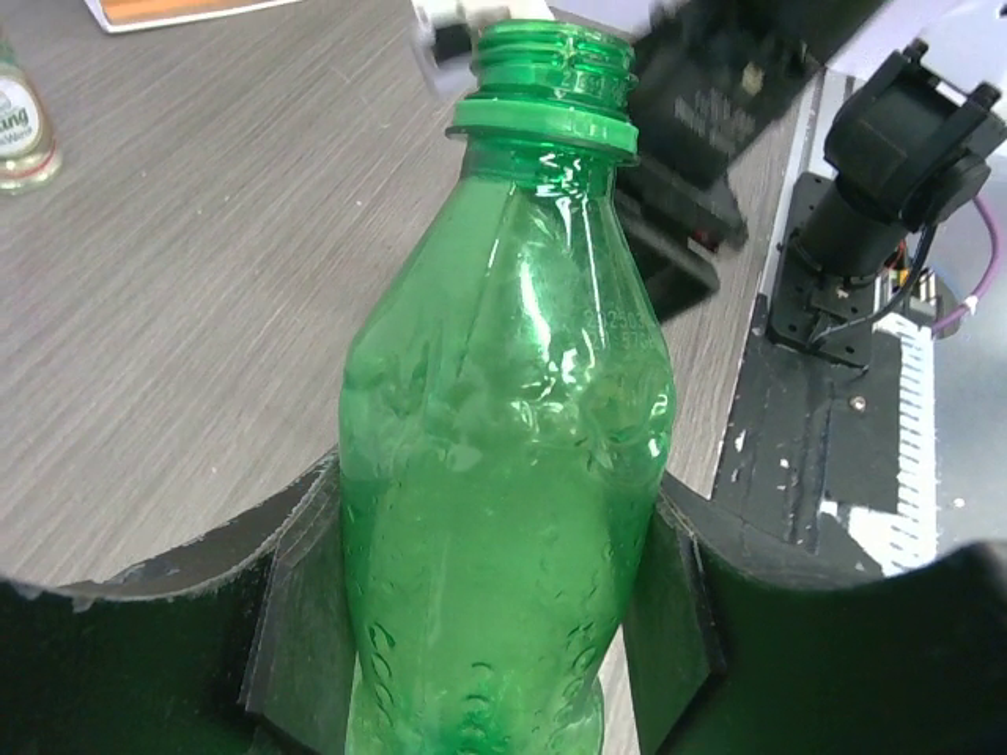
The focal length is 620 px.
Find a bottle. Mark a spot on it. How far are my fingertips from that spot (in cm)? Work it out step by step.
Where the fingertips would meet: at (490, 456), depth ≈ 14.9 cm
Bottle: at (504, 472), depth ≈ 9.1 cm
Forward = object depth − fingertip depth = 9.1 − 14.9 = -5.8 cm
Right of the fingertips ≈ 0.3 cm
Down from the fingertips ≈ -0.5 cm
Straight-line distance = √(forward² + right² + down²) = √((-5.8)² + 0.3² + (-0.5)²) = 5.8 cm
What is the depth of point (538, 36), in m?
0.09
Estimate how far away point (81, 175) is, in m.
0.43
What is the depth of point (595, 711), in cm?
12.3
